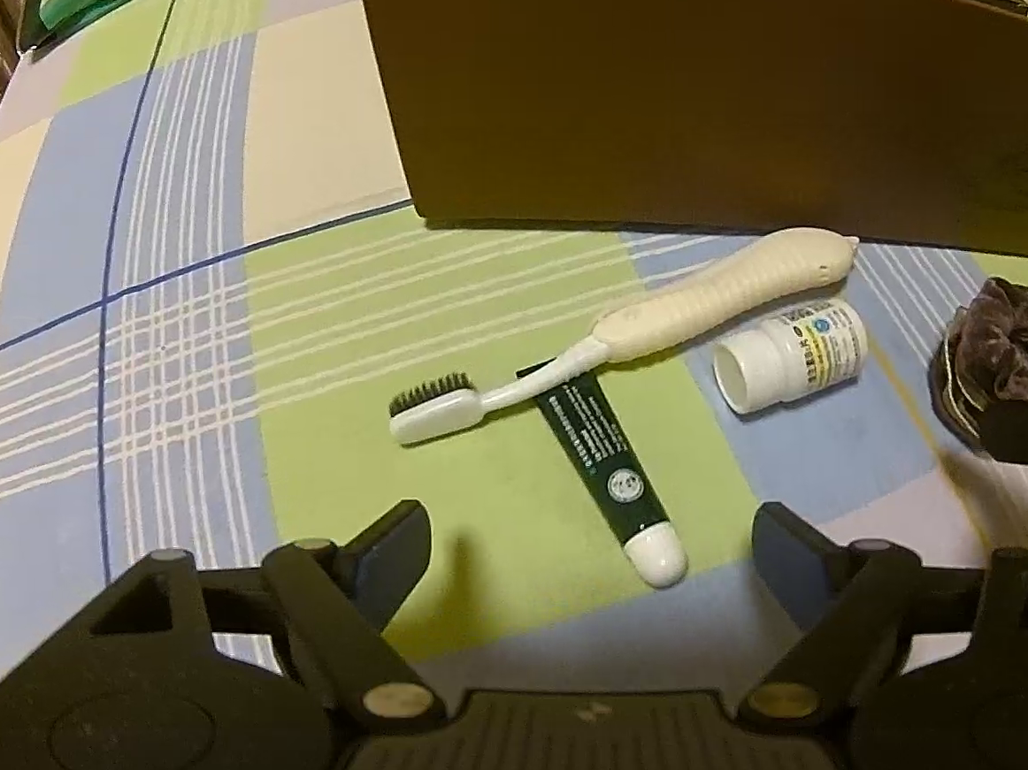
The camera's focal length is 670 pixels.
> Give your best guess for how wide the small white bottle at (797, 352) is. (Unit: cm) Reply in plain English.
The breadth of the small white bottle at (797, 352) is about 2.7 centimetres.
> The white toothbrush at (792, 260) — depth? (Unit: cm) Reply in plain English.
The range from the camera to the white toothbrush at (792, 260) is 22.4 centimetres.
> Give me the longest visible dimension of the small white bottle at (797, 352). (Unit: cm) Reply in plain English.
Lengthwise, the small white bottle at (797, 352) comes in at around 5.2 centimetres.
> What distance separates the white toothbrush at (792, 260) from the small white bottle at (797, 352)? (Unit: cm) Reply in plain English.
Measured point to point, the white toothbrush at (792, 260) and the small white bottle at (797, 352) are 4.1 centimetres apart.
> What's the camera depth reading for the brown-rimmed box at (565, 69)? (Unit: cm) Reply in plain English.
The distance between the camera and the brown-rimmed box at (565, 69) comes out to 18.1 centimetres.
